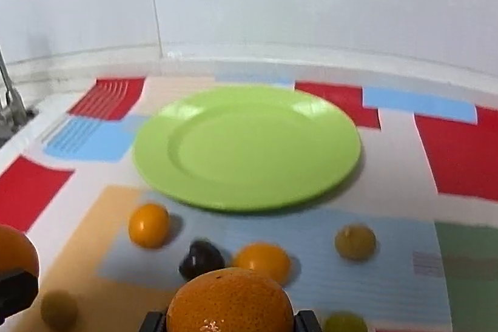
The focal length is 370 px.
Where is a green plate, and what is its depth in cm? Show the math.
Position in the image: (255, 146)
Endpoints: (133, 149), (360, 149)
Size in pixels = 360 - 133 = 227 px
True size ≈ 21.4 cm
Depth = focal length * true size / size in pixels = 370 * 21.4 / 227 = 34.9 cm
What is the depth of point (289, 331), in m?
0.107
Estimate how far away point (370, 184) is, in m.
0.316
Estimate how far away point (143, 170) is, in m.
0.320
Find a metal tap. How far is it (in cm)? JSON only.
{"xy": [13, 113], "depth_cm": 48.0}
